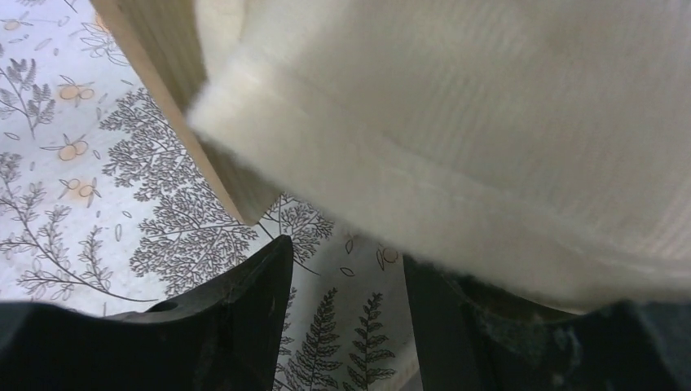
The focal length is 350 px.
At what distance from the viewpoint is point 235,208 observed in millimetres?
149

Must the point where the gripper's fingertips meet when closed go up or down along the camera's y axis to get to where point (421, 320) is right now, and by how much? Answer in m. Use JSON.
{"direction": "down", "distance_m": 0.021}

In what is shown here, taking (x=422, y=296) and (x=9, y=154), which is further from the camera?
(x=9, y=154)

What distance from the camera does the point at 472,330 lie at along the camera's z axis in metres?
0.066

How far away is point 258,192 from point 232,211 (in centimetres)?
1.4

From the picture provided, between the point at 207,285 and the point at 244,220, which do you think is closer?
the point at 207,285

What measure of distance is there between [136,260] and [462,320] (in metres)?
0.151

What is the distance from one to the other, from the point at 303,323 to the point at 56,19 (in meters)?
0.275

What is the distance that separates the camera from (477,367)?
6.4 centimetres

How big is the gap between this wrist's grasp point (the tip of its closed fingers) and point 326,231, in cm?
2.2

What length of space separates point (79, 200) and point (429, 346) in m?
0.181

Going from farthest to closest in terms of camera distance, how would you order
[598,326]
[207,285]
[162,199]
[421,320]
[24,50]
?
[24,50] > [162,199] > [421,320] > [207,285] > [598,326]

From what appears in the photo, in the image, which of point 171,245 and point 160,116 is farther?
point 160,116

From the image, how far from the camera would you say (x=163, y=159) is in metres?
0.189

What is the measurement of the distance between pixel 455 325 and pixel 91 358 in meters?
0.065

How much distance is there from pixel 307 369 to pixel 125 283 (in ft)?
0.296

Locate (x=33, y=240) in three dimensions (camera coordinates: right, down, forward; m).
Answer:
(-0.150, 0.020, 0.166)

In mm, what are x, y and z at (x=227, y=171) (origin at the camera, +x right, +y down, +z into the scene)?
(-44, -10, 129)

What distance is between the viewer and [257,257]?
0.373 ft

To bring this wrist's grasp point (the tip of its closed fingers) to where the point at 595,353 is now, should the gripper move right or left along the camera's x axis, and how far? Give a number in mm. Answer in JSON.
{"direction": "right", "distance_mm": 27}

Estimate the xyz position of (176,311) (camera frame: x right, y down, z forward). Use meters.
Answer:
(-0.035, 0.023, 0.071)

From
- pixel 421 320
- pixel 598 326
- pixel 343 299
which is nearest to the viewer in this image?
pixel 598 326

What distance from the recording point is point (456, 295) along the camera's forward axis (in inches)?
3.24

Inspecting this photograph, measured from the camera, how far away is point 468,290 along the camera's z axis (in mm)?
86

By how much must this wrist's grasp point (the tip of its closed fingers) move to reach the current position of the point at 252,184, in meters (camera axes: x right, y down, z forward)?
(-0.040, -0.025, 0.000)

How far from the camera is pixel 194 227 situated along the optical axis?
170 mm

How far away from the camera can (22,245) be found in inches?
6.47
